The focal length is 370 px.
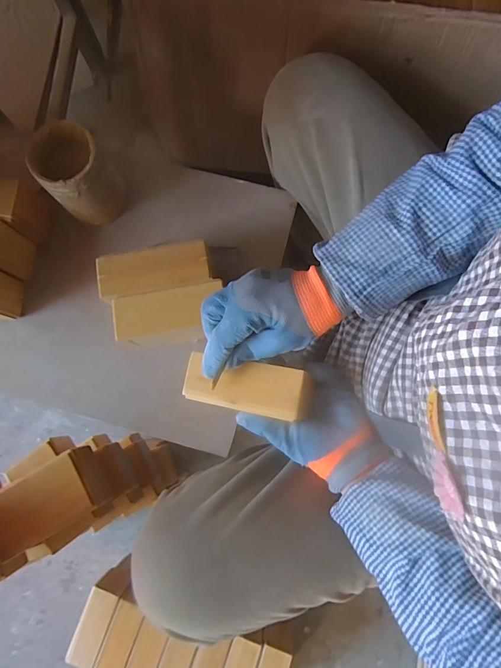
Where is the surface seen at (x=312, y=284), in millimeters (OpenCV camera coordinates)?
(55, -43, 328)

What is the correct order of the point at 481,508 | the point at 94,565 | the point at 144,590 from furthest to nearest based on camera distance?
the point at 94,565
the point at 144,590
the point at 481,508

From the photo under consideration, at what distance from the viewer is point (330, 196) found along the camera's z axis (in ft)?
1.476

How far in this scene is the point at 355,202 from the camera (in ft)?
1.437

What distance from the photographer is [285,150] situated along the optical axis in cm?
46.2

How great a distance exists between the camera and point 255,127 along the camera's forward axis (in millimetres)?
620

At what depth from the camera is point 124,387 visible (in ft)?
1.557

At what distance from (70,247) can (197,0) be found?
0.351 m

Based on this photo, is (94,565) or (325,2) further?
(94,565)

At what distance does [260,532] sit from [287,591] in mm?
58

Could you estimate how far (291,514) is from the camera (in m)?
0.372

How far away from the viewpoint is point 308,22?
45.6cm

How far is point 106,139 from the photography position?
2.938ft

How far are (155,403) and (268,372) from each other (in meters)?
0.175

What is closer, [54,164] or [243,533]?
[243,533]

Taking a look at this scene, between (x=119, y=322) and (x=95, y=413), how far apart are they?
0.136 metres

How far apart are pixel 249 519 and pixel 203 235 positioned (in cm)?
35.1

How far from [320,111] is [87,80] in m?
0.876

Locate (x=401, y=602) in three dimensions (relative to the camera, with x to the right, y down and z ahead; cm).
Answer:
(12.2, 21.7, 30.2)

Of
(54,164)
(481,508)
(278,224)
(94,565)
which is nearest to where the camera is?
(481,508)

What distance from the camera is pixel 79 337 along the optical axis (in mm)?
483

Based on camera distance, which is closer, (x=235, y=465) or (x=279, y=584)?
(x=279, y=584)

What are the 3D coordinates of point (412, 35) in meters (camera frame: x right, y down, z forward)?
(0.196, -0.361, 0.452)
